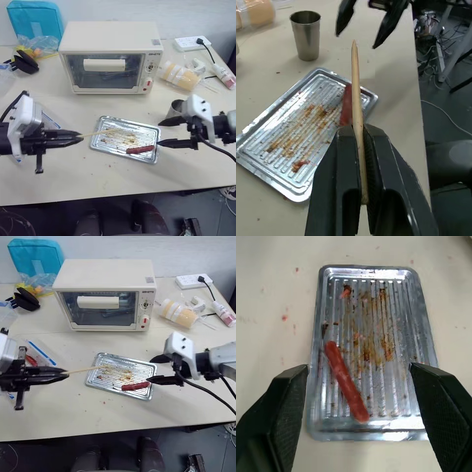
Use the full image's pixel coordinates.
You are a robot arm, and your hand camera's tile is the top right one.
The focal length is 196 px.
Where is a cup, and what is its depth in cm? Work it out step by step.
Pixel: (306, 35)
Opposite edges: (303, 10), (314, 59)
Size in pixels = sqrt((314 - 303)^2 + (59 - 10)^2) = 50 px
Actual size: about 9.5 cm
Distance from the camera = focal length * actual size / size in pixels = 196 * 9.5 / 50 = 37.2 cm
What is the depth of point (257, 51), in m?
0.423
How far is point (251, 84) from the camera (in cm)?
35.3
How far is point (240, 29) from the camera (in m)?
0.450
